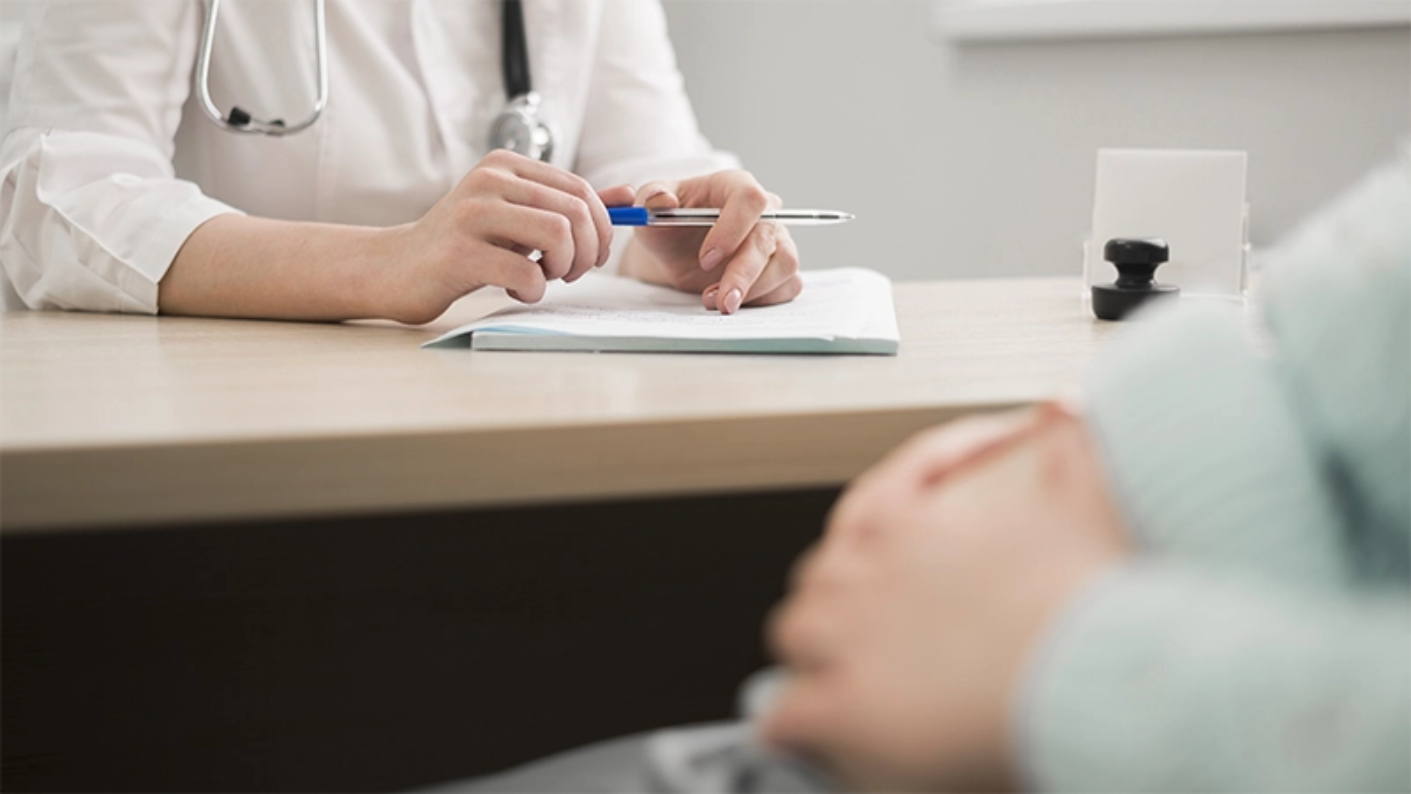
Estimate depth: the open notebook located at (692, 325). Answer in cm. Just the number. Answer: 105.8
Can the hand, opened 2 centimetres, get around the blue pen? Answer: Yes.
